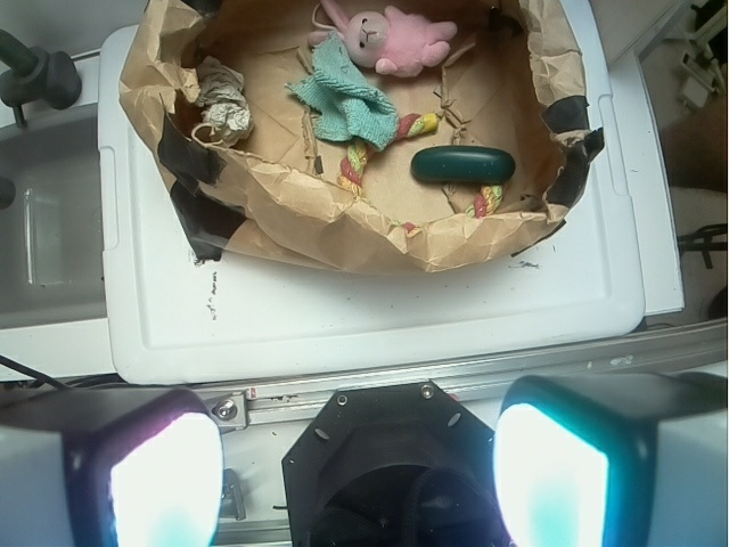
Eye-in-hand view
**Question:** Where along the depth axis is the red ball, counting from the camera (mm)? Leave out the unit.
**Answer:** Red ball not found.

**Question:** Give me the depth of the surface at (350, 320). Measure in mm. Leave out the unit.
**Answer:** 302

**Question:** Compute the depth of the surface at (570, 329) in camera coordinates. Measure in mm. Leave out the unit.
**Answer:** 297

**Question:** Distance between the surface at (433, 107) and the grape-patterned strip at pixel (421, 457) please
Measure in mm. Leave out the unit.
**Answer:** No grape-patterned strip in this image.

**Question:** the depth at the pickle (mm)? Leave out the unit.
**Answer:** 275

